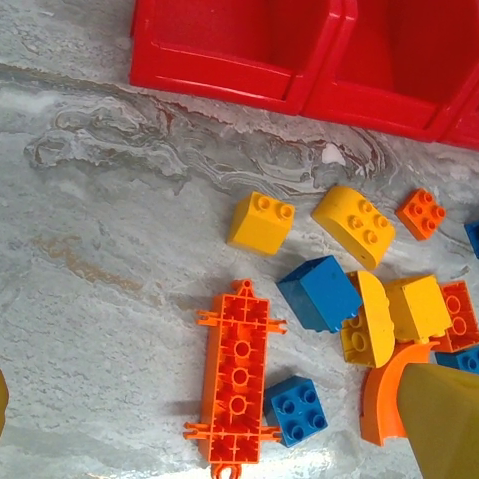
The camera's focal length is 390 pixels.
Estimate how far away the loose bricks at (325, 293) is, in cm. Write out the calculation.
True size ≈ 4.2 cm
Edge pixels: (295, 314), (348, 279)
Size in pixels = √((348 - 295)² + (314 - 279)²) = 64 px
Distance from the camera = focal length × true size / size in pixels = 390 × 4.2 / 64 = 25.6 cm
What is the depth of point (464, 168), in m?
0.350
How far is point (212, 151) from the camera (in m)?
0.282
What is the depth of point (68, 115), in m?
0.257
